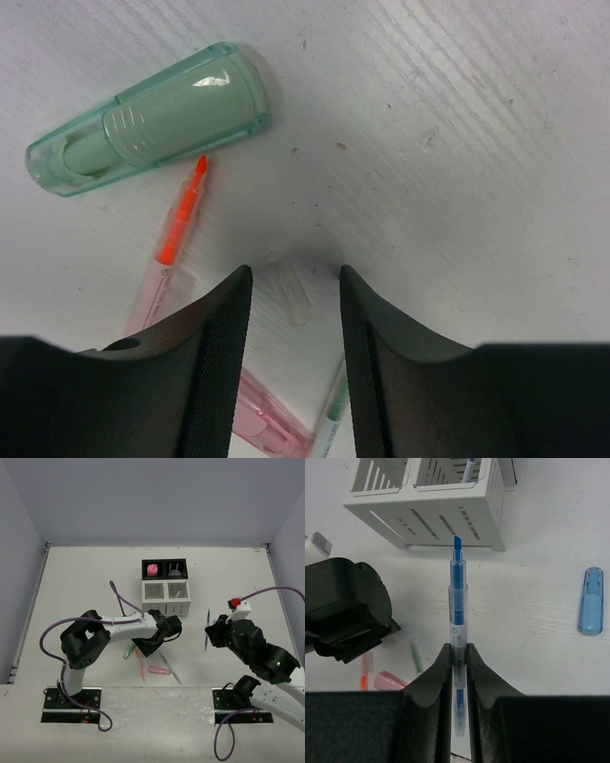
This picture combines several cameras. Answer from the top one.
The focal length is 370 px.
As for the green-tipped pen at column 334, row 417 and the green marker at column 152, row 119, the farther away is the green-tipped pen.
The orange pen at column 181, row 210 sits 0.13 metres from the camera.
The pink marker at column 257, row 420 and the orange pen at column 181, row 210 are 0.12 metres apart.
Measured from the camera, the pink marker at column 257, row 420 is 0.19 metres away.
